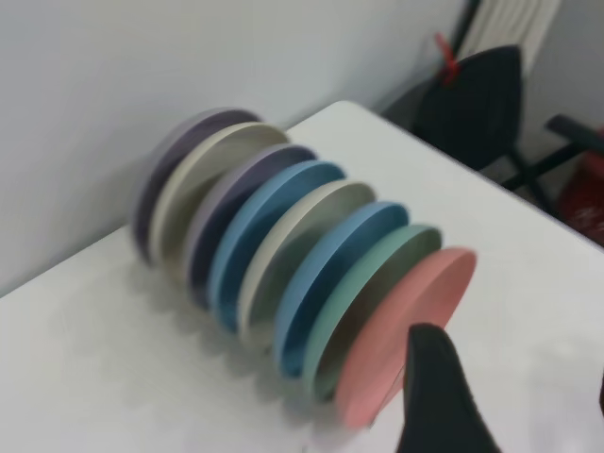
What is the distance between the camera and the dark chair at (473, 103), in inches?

Around 52.0 inches

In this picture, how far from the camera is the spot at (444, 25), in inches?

Around 42.4 inches

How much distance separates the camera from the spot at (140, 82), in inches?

Around 21.0 inches

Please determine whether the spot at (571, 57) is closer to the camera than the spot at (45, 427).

No

